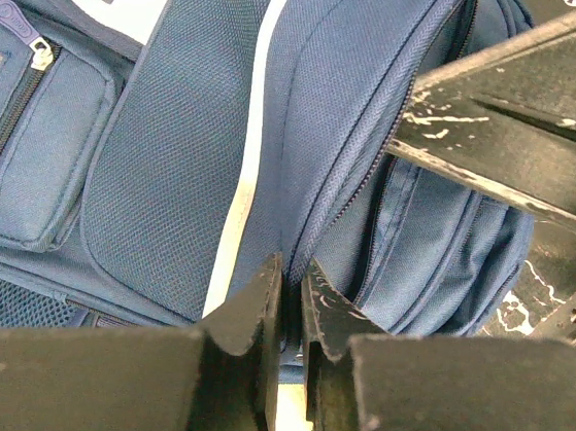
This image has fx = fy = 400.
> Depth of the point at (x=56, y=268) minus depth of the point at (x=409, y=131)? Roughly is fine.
Around 82 mm deeper.
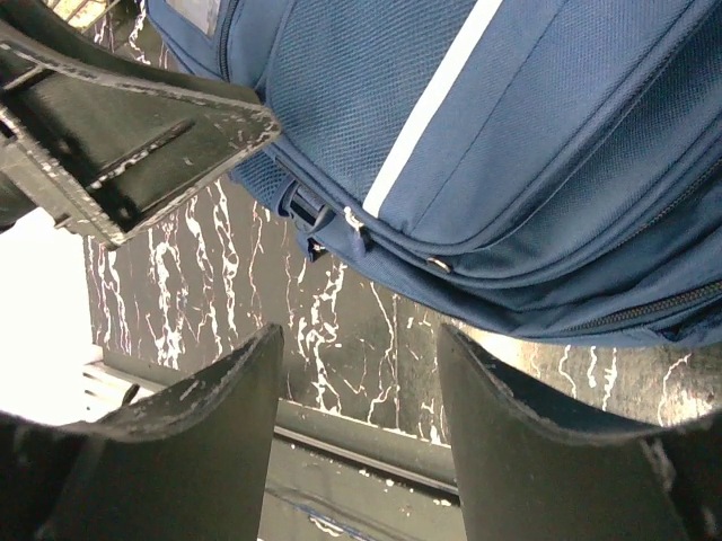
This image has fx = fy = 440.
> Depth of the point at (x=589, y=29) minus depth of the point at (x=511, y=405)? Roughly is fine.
Around 61 mm deeper.
